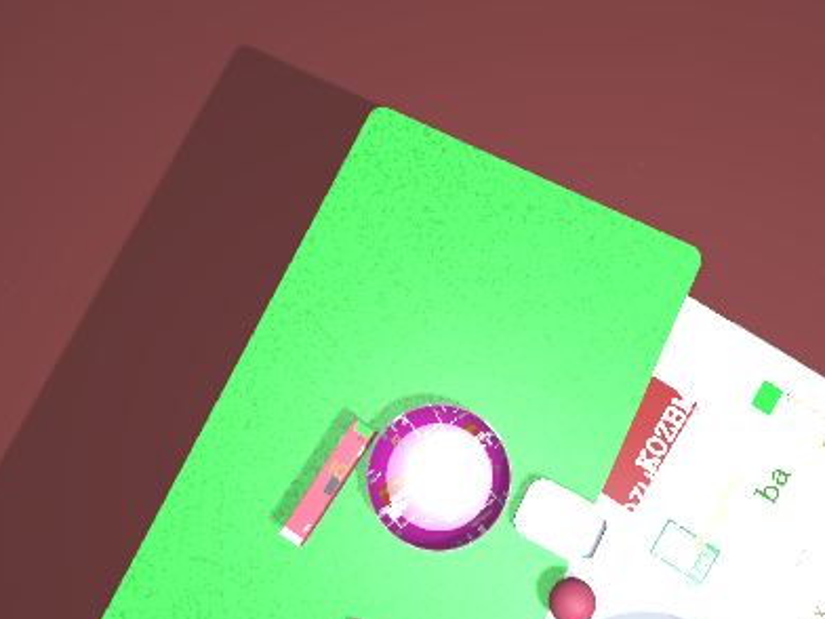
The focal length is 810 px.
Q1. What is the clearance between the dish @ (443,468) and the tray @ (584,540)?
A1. 14 millimeters

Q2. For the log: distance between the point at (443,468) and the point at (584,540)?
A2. 136 millimeters

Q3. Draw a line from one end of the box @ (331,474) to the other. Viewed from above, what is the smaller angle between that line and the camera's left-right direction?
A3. 57 deg

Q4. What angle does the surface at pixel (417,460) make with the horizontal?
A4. 0 deg

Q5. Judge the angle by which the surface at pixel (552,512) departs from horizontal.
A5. 0 deg

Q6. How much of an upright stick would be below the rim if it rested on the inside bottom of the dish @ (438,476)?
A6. 23 millimeters

